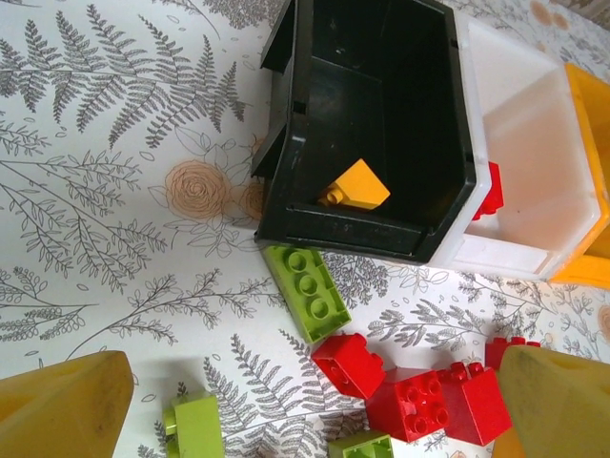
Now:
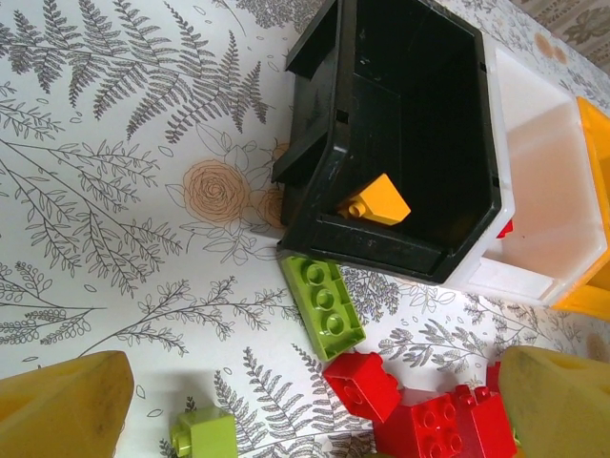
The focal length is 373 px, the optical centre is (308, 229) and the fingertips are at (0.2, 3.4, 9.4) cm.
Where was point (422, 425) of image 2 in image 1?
[406, 400]
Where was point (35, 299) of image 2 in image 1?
[33, 299]
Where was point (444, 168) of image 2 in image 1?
[422, 148]
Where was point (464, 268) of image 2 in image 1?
[447, 246]
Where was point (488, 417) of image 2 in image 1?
[480, 391]
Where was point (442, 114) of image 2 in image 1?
[418, 95]
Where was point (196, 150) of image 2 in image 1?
[177, 152]
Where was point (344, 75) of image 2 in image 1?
[301, 68]
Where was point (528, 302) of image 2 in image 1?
[524, 277]
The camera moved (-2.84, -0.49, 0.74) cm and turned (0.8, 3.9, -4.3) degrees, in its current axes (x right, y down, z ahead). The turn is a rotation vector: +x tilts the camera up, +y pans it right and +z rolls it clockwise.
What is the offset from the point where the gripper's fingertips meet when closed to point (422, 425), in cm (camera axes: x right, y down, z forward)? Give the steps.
Same point in image 1: (406, 400)
Lens distortion: small
Without the rotation = (406, 400) rotated by (-0.8, -3.9, 4.3) degrees = (367, 410)
Shift in x = 367 - 422 = -55 px
Pixels from centre = 367 - 308 = 59 px
Depth = (focal length · move right - pixels from centre · move ahead) / shift = (373 · (-2.84) - 59 · 0.74) / (-55) = (-1059.32 - 43.66) / (-55) = -1102.98 / (-55) = 20.1 cm
Right of the camera = (x - centre x) · depth / focal length = (422 - 308) · 20.1 / 373 = 6.1 cm
Down from the camera = (y - centre y) · depth / focal length = (425 - 229) · 20.1 / 373 = 10.6 cm
Offset = (right, down, depth) - fingertips = (6.1, 10.6, 20.1) - (0.2, 3.4, 9.4) = (5.9, 7.2, 10.7) cm
Between the fingers? no
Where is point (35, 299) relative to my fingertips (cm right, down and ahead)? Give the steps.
Same point in image 1: (33, 299)
Lens distortion: small
Without the rotation = (33, 299) rotated by (-0.8, -3.9, 4.3) degrees = (-14, 285)
Shift in x = -14 - 35 = -49 px
Pixels from centre = -14 - 308 = -322 px
Depth = (focal length · move right - pixels from centre · move ahead) / shift = (373 · (-2.84) - (-322) · 0.74) / (-49) = (-1059.32 - (-238.28)) / (-49) = -821.04 / (-49) = 16.8 cm
Right of the camera ≈ -12.5 cm
Down from the camera ≈ 3.2 cm
Offset = (right, down, depth) - fingertips = (-12.5, 3.2, 16.8) - (0.2, 3.4, 9.4) = (-12.7, -0.2, 7.4) cm
Between the fingers? no
